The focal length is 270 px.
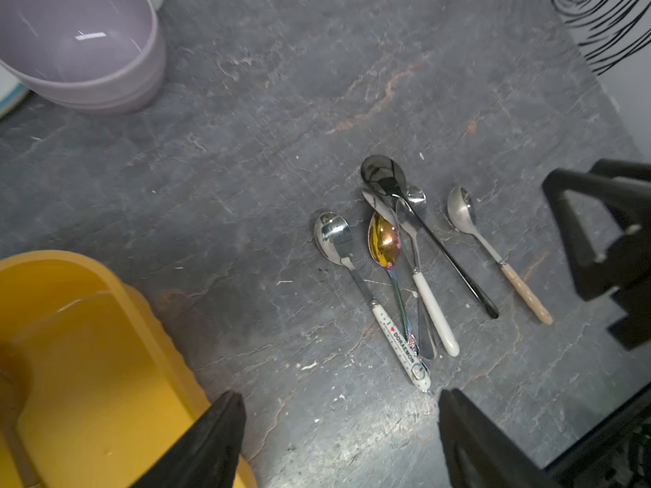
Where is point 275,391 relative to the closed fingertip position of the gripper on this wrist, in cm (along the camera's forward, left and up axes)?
(14.1, 4.8, -6.7)

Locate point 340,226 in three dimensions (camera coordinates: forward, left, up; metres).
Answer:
(0.278, -0.016, 0.016)

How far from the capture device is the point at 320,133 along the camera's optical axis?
303mm

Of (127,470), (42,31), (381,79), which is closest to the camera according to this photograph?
(127,470)

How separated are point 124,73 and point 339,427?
12.41 inches

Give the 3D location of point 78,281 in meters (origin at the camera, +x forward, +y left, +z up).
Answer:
(0.207, 0.178, -0.025)

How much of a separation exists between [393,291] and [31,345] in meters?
0.30

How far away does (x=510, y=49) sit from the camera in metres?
0.38

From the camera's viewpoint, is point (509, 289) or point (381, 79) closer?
point (509, 289)

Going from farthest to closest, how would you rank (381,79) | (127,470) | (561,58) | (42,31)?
(561,58) > (381,79) > (42,31) > (127,470)

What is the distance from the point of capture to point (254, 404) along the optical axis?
0.757ft

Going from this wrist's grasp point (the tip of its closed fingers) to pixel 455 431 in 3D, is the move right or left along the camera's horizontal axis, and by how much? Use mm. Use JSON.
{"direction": "right", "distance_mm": 34}

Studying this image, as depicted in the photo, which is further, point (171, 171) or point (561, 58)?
point (561, 58)

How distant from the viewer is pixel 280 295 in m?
0.26

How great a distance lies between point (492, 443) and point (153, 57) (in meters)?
0.31

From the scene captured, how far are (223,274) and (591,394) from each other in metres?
0.40

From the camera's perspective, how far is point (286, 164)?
28.8 cm

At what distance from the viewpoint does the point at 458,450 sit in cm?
7.9

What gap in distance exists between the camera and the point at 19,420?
20.5cm

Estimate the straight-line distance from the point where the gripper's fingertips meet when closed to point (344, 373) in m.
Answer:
0.16

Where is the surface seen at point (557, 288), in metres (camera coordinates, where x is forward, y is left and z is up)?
(0.300, -0.269, -0.049)

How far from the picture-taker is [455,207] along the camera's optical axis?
288mm

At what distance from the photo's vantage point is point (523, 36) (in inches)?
15.40

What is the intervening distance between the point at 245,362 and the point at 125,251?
0.451 ft

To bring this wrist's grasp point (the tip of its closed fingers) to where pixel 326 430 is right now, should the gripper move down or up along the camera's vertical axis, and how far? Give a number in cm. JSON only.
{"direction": "down", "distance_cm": 9.9}

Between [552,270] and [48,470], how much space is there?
0.49 metres
